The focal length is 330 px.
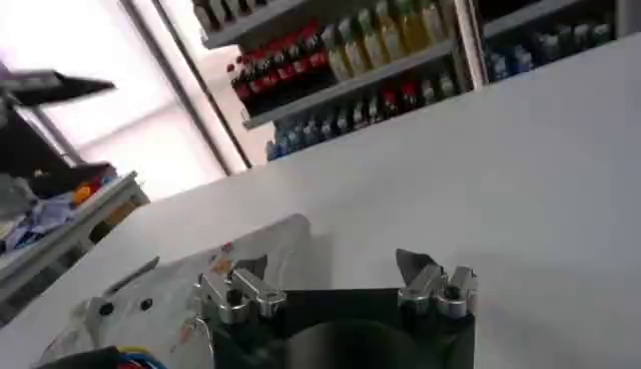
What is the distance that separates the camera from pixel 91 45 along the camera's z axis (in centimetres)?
208.8

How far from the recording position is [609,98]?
352 millimetres

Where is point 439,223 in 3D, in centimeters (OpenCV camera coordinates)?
(10.4, 2.9, 30.1)

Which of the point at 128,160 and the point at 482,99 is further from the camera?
the point at 128,160

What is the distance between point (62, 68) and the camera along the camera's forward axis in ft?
7.267

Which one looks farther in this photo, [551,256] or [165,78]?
[165,78]

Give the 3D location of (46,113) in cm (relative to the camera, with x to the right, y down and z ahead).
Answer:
(-208.3, -57.9, 246.1)

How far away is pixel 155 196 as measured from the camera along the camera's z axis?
2661 millimetres

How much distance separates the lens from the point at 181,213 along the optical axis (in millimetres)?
628

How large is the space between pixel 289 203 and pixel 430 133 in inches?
8.55

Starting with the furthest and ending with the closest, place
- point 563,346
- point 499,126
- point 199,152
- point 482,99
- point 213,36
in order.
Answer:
point 199,152
point 213,36
point 482,99
point 499,126
point 563,346

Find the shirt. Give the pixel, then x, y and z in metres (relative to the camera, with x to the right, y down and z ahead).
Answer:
(265, 246), at (-0.065, 0.061, 0.369)

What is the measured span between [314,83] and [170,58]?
119.5 cm

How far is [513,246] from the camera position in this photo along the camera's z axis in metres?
0.245

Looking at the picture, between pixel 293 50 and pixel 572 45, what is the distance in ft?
3.133

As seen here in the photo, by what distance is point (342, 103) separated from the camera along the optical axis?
154.3 cm

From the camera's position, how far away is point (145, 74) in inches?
83.41

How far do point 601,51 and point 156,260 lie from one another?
0.692 metres
